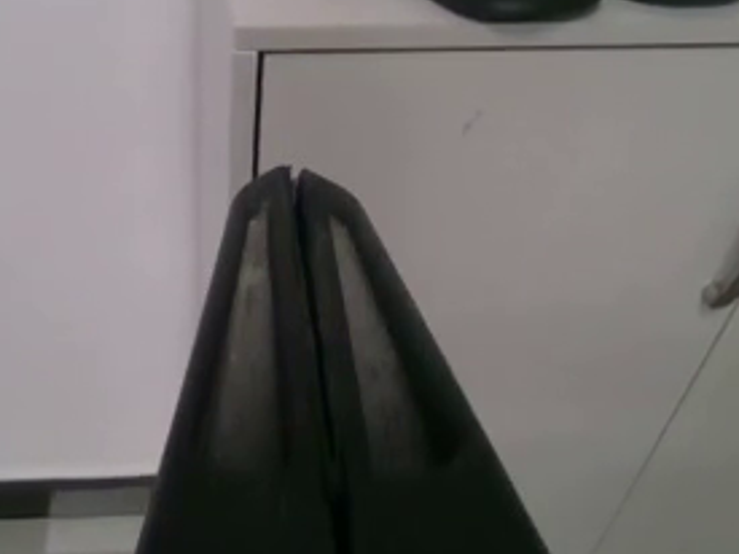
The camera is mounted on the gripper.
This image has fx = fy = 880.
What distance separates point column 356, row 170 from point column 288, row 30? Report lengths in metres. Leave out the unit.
0.074

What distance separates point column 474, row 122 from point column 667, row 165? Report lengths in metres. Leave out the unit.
0.101

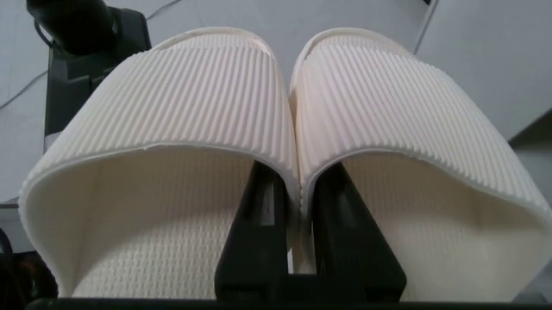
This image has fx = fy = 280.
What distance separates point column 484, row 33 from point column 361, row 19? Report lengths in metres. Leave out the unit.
0.476

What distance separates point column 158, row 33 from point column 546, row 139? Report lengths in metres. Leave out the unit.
1.178

